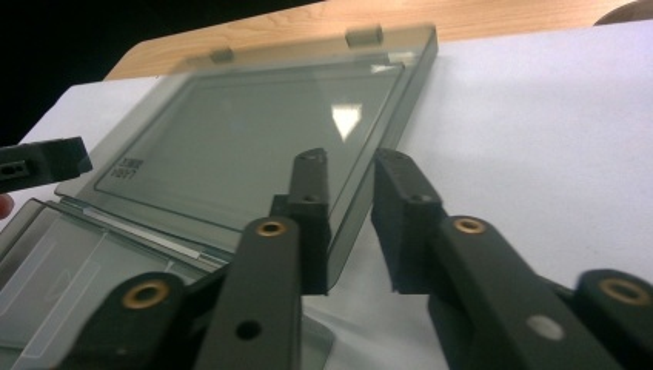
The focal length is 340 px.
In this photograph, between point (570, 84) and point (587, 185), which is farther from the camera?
point (570, 84)

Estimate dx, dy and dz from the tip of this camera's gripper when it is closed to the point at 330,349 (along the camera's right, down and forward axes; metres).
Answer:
(-0.007, 0.051, 0.005)

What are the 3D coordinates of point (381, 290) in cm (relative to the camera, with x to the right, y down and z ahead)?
(2.0, 3.8, 12.2)

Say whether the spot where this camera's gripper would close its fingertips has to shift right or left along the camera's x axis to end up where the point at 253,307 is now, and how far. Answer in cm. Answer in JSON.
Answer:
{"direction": "left", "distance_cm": 2.0}

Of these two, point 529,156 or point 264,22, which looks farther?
point 264,22

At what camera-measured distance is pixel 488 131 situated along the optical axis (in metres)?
0.14

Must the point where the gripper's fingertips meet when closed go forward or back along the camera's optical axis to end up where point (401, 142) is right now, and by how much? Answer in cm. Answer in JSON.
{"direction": "forward", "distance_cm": 4.0}

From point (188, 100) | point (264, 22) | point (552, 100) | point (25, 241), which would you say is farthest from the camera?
point (264, 22)

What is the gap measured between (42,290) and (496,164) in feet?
0.70

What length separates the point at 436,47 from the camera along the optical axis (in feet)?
0.57

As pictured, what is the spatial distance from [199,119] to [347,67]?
11.3 centimetres

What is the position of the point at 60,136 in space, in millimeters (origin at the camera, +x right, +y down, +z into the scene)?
(-272, -49, 340)

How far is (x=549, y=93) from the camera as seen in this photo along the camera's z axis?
0.13 meters

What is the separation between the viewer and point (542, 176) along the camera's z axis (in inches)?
4.65

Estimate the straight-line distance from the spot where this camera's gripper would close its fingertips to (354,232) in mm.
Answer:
22

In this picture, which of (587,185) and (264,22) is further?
(264,22)

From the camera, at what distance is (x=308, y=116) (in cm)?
19.1

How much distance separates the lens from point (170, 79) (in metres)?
0.30

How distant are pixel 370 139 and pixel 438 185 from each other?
4.0cm

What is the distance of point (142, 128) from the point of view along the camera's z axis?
0.887 ft

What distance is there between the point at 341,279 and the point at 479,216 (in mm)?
57

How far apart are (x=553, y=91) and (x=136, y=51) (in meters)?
0.50

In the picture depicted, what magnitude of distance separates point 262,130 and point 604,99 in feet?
0.53

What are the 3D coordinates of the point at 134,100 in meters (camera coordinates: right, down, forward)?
(-0.178, -0.078, 0.311)

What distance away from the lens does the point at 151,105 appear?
289 mm

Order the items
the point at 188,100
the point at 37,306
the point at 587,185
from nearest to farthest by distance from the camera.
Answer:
1. the point at 587,185
2. the point at 37,306
3. the point at 188,100

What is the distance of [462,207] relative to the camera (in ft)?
0.41
